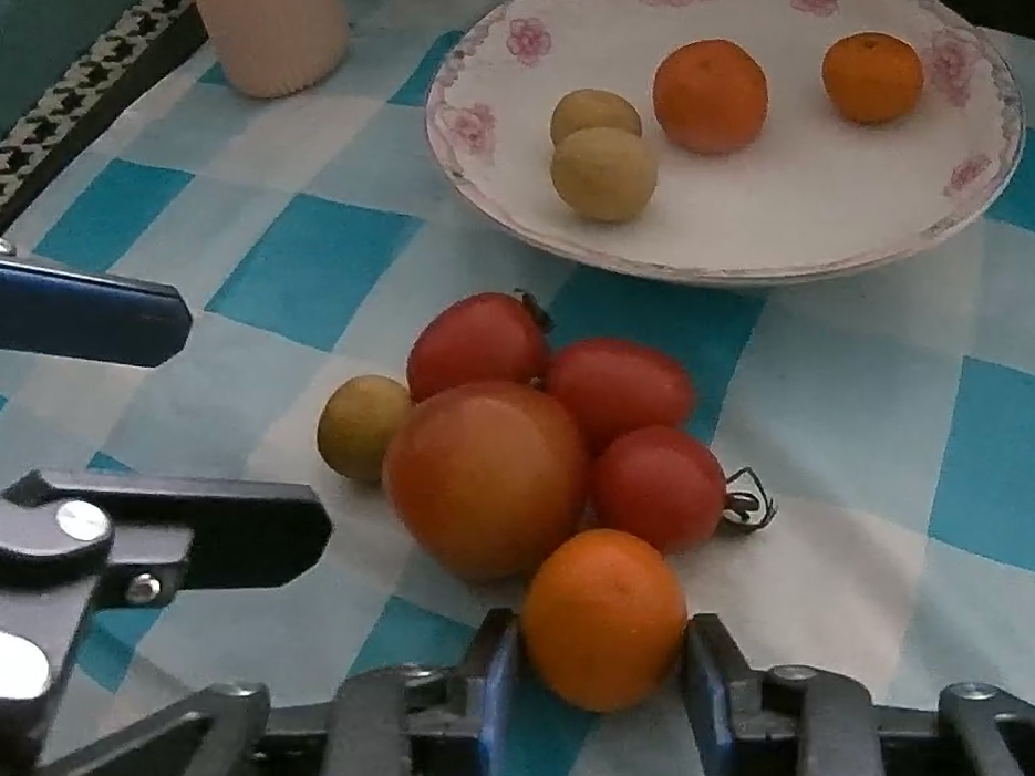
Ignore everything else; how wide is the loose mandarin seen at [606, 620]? approximately 2.8 centimetres
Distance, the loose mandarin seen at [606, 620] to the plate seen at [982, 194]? approximately 14.5 centimetres
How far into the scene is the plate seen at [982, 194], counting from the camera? approximately 18.8 centimetres
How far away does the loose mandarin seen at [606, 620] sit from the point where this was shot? approximately 13.1 centimetres
